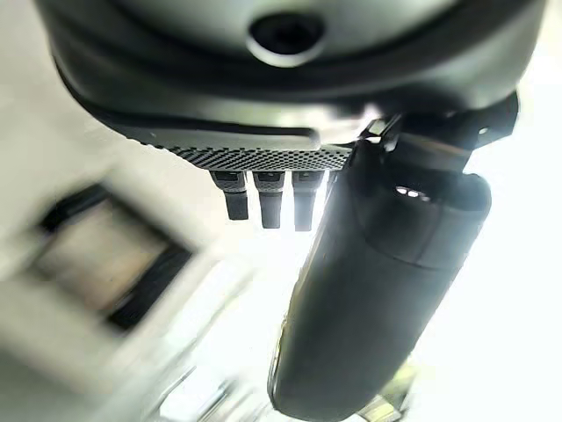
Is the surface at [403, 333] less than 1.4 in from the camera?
No.
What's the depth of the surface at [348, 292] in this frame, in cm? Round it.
It's 7 cm away.
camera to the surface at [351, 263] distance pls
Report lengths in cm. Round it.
6 cm, roughly.
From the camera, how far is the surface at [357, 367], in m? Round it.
The camera is 0.08 m from the surface at [357, 367].
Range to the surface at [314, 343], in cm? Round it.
Somewhere near 8 cm.
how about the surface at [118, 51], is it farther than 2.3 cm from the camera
Yes.
